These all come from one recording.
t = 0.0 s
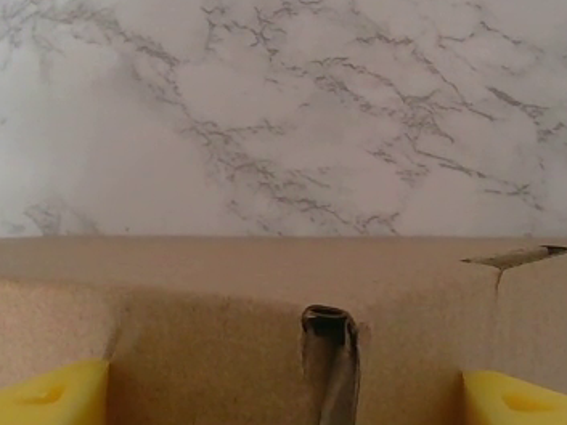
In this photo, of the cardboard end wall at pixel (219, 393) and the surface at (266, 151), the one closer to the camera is the cardboard end wall at pixel (219, 393).
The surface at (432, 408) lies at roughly 88 millimeters from the camera.
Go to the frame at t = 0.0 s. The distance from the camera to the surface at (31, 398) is 81 millimeters.
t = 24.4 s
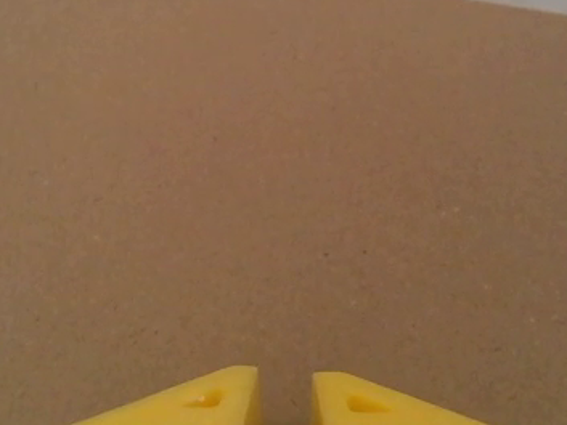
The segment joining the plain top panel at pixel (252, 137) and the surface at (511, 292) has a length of 63 millimeters.
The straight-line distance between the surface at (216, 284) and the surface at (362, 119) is 52 millimeters.
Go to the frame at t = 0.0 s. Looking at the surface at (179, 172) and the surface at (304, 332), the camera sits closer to the surface at (304, 332).
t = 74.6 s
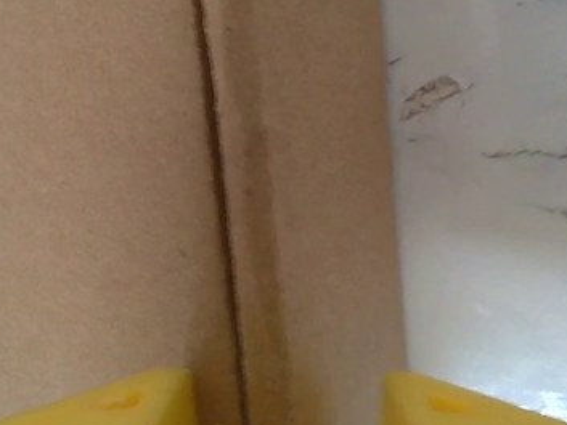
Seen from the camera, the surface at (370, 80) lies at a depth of 114 millimeters.
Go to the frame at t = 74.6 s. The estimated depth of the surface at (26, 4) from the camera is 97 millimeters.
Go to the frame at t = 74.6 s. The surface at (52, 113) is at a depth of 100 millimeters.
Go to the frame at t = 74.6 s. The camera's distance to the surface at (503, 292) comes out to 120 millimeters.
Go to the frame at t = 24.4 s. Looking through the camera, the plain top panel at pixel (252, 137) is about 143 millimeters away.
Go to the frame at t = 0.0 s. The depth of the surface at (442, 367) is 90 millimeters.
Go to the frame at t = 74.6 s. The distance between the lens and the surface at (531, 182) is 113 millimeters.
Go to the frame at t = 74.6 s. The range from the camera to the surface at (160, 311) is 99 millimeters.
